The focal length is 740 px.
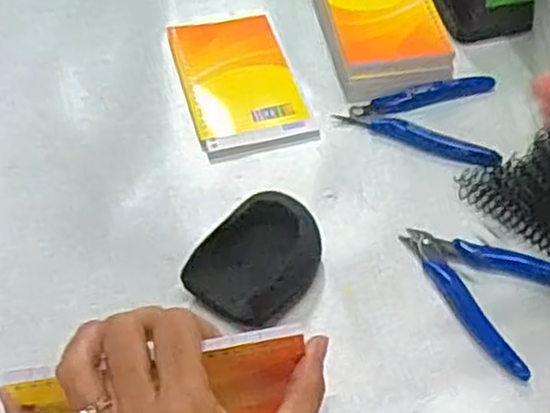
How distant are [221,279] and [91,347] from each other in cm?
12.2

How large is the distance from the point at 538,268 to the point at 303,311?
0.492 feet

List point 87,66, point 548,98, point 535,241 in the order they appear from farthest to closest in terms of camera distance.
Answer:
point 87,66 > point 535,241 > point 548,98

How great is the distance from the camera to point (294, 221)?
459mm

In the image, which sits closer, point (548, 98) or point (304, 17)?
point (548, 98)

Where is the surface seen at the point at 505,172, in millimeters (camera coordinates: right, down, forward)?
(155, -23, 489)

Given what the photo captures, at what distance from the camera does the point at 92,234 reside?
1.602 feet

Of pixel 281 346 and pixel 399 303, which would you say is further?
pixel 399 303

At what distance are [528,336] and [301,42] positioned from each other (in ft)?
0.991

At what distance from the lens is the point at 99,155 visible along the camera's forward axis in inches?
20.78

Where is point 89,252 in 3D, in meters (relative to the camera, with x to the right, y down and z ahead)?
(-0.113, 0.030, 0.480)

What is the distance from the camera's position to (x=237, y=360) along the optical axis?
0.344 metres

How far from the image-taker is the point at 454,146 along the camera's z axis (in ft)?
1.693

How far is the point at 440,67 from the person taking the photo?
545 millimetres

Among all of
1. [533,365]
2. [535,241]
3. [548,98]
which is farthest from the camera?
[535,241]

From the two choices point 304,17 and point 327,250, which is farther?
point 304,17

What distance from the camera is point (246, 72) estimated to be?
22.39 inches

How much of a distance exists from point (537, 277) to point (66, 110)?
34.2 centimetres

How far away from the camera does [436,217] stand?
0.481 m

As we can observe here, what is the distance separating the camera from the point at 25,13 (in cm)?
63.4

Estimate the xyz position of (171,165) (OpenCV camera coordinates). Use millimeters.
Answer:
(-68, -26, 521)

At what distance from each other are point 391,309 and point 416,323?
1.8cm

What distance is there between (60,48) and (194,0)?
113 mm
